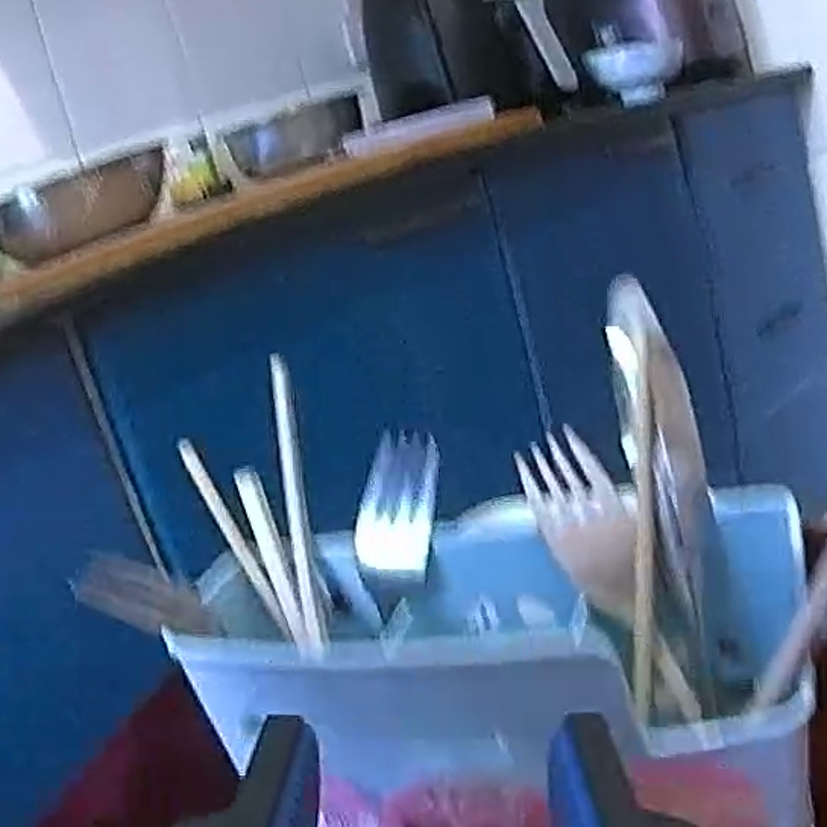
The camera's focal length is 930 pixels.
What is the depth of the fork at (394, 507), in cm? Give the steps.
Physical size ≈ 6.3 cm
Edge pixels: (383, 616), (403, 434)
Size in the image = sqrt((403 - 383)^2 + (616 - 434)^2) = 183 px
Depth = focal length * physical size / size in the image = 930 * 6.3 / 183 = 32.0 cm
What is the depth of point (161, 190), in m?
0.894
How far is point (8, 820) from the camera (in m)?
0.703
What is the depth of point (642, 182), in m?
1.129
